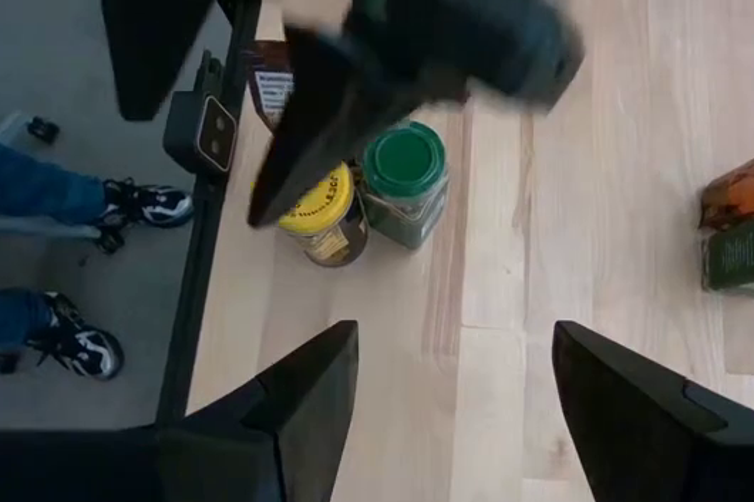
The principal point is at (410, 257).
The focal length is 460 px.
**Question:** What is the vector from the point where the gripper's fingertips close together to the green-lidded jar? Camera axes: x right, y down, z forward. Unit: inches.
**Answer:** [-0.5, -2.3, 5.1]

